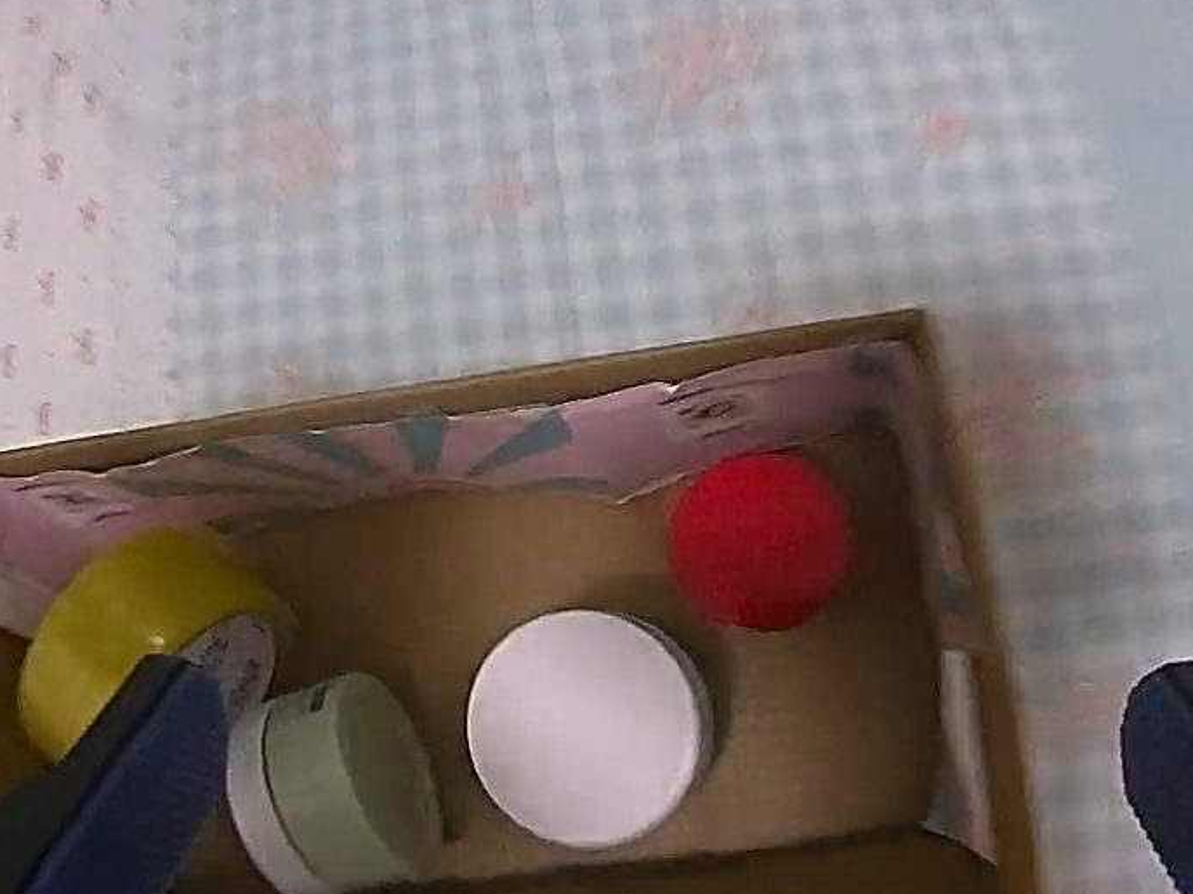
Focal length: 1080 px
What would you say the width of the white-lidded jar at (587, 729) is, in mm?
Approximately 67 millimeters.
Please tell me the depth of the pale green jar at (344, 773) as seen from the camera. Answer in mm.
Approximately 275 millimeters.
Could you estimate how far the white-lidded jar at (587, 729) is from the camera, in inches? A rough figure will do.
Approximately 11 inches.
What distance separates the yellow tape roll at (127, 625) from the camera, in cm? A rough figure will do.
Approximately 27 centimeters.
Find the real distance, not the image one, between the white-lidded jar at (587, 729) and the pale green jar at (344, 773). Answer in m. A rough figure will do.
Approximately 0.07 meters.
